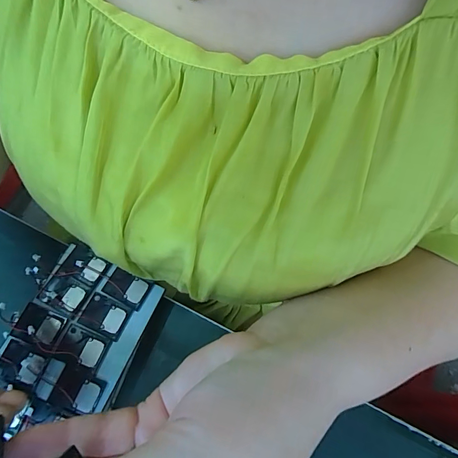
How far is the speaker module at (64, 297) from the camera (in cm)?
25.3
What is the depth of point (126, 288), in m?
0.258
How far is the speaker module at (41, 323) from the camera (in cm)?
24.1
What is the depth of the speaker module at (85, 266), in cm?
26.1
